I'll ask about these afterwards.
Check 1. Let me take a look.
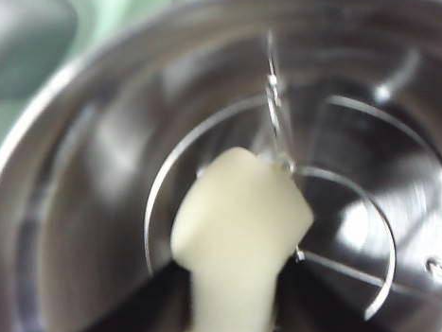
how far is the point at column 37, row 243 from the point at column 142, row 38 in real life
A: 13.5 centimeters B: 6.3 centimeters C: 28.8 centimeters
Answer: B
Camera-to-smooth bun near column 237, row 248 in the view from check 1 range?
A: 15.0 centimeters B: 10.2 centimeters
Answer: B
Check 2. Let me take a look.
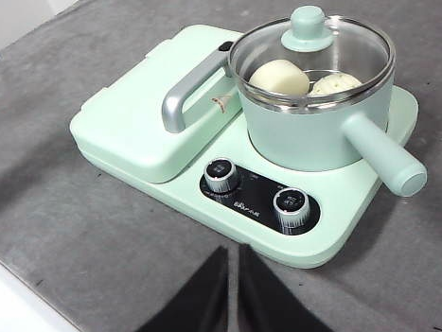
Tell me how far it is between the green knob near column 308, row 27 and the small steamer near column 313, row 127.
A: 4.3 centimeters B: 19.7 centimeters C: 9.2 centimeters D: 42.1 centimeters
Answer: C
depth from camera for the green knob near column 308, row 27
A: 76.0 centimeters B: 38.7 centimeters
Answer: B
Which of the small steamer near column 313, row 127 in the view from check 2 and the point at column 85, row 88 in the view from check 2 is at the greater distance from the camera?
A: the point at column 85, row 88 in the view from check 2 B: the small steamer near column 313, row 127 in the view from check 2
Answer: A
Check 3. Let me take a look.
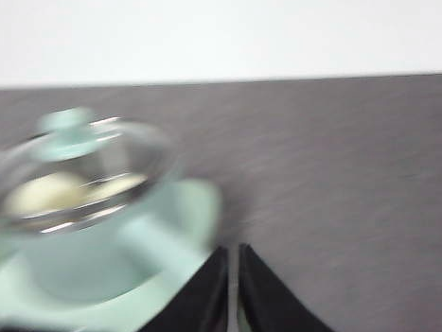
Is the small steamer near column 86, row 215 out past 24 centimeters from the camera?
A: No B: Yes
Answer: B
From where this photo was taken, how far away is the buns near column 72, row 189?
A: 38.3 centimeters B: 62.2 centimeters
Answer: A
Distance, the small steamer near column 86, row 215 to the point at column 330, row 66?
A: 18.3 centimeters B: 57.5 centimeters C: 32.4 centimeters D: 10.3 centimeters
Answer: B
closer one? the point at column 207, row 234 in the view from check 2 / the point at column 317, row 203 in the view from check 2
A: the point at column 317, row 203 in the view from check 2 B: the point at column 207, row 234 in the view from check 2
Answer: A
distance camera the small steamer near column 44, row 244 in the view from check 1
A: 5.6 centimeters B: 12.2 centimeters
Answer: B
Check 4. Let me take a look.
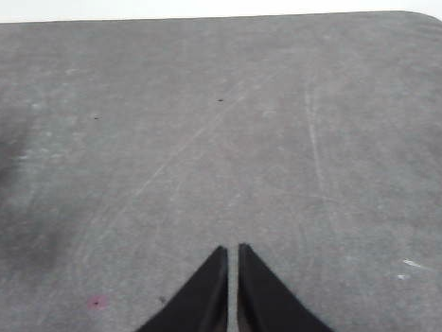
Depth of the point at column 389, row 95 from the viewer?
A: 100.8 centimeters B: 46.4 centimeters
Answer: B
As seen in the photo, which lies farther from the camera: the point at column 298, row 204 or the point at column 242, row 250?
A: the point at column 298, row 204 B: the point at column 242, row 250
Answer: A
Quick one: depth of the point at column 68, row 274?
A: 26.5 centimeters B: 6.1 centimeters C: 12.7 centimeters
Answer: A
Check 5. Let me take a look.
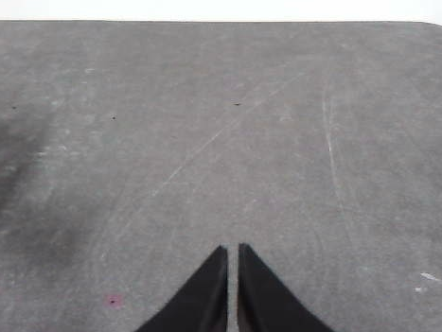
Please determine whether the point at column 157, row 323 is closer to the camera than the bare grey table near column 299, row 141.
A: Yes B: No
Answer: A
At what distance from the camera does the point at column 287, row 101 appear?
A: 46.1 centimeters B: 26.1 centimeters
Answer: A
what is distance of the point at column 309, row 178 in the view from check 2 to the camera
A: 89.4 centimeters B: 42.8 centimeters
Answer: B
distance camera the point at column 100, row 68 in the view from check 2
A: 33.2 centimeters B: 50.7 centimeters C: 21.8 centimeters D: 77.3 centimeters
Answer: D
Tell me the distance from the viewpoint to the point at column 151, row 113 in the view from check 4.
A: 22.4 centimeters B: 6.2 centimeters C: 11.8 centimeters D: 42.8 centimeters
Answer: D
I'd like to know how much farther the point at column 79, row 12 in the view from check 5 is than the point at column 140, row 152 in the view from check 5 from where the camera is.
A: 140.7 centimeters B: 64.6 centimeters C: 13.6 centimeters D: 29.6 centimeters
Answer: D
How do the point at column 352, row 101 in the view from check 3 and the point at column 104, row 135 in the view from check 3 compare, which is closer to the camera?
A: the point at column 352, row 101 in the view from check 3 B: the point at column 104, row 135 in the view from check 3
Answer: B
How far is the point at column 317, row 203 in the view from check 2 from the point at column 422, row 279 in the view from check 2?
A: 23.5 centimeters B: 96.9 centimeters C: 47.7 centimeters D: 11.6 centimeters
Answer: D
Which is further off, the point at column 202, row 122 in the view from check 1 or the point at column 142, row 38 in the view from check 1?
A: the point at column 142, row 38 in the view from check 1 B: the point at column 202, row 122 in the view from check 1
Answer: B
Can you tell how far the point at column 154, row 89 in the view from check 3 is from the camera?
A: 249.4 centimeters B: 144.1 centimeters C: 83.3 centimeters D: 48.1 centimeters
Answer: C
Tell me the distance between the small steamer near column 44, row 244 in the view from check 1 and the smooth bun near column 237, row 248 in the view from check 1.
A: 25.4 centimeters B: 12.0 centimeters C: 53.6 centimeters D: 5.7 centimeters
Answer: D
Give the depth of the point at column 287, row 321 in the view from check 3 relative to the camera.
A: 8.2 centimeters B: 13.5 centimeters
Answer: A
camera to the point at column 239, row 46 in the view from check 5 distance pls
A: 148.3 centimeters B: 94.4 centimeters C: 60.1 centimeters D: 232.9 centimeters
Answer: C
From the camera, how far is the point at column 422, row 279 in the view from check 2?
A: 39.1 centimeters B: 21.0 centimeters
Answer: A
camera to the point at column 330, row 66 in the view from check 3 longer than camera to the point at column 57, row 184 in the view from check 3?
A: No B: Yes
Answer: B
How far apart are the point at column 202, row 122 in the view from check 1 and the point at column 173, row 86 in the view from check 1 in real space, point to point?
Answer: 2.2 centimeters
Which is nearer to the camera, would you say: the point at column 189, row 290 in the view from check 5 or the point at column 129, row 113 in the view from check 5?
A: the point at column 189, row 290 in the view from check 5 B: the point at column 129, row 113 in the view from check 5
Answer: A
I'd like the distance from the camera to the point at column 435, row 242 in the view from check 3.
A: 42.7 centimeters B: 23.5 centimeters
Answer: A
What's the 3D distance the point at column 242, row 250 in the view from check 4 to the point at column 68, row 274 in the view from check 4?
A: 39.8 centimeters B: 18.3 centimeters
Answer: B
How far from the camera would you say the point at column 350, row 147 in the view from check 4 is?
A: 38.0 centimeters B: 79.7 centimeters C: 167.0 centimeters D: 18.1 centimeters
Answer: A
